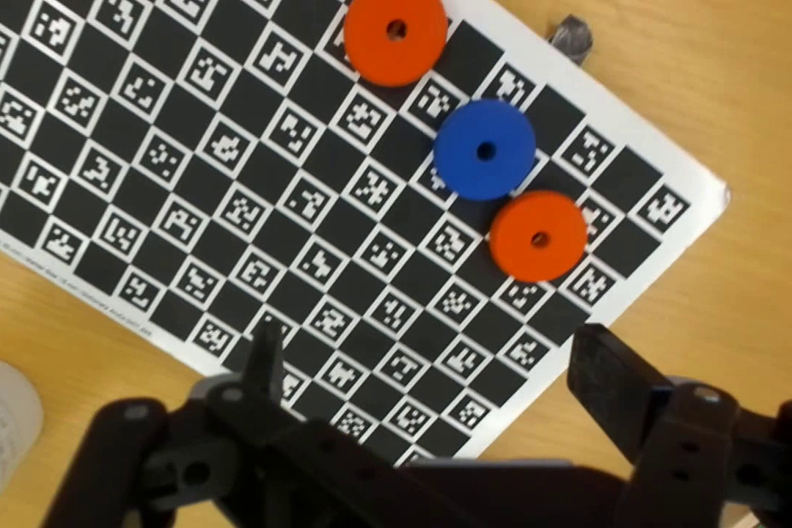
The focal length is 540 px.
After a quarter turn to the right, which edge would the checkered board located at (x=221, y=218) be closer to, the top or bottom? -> Top.
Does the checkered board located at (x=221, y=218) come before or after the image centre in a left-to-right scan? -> Before.
